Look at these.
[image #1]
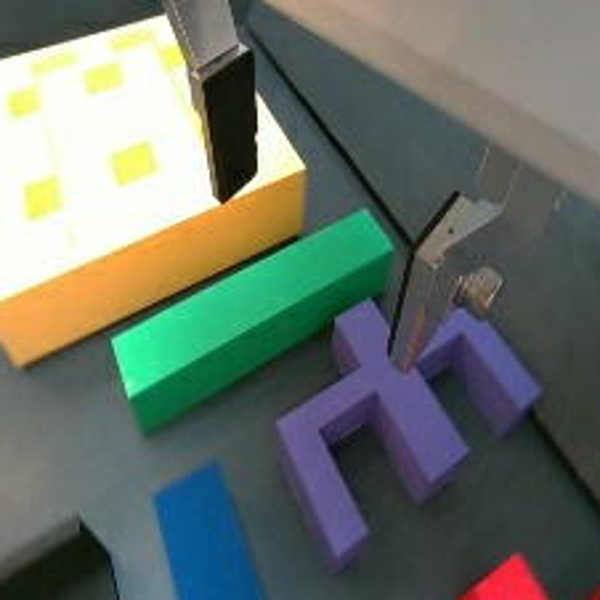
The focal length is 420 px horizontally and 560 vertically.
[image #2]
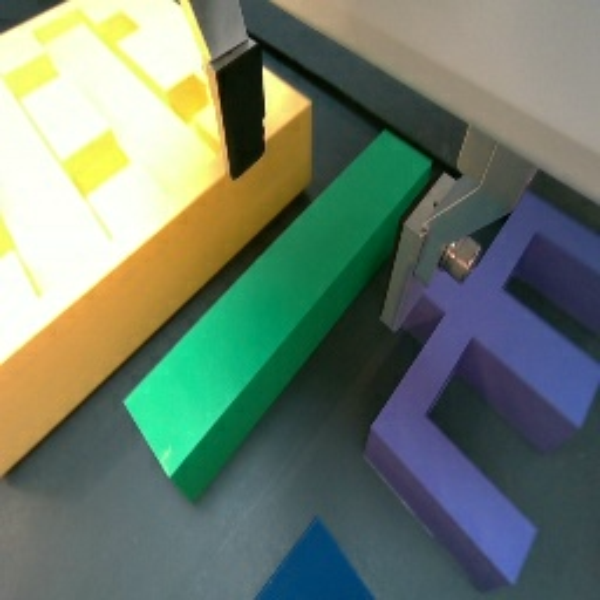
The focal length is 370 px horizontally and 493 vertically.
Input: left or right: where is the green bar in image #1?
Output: left
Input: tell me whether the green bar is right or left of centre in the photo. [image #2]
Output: left
